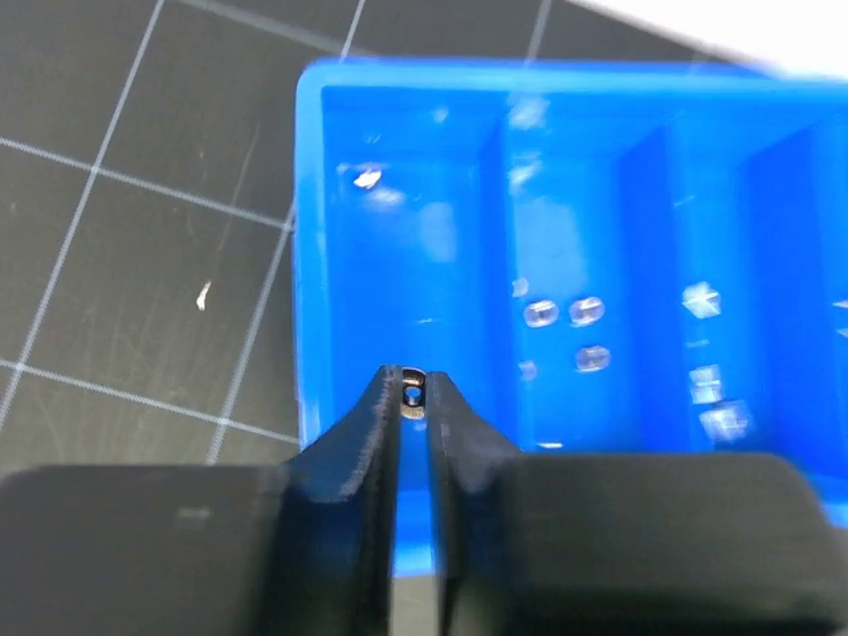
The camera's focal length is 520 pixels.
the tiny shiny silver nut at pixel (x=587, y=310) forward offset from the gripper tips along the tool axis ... 11 centimeters.
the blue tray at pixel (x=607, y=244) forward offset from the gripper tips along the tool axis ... 14 centimeters.
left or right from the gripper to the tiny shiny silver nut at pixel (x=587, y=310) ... Right.
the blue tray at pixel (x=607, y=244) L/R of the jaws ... Right.
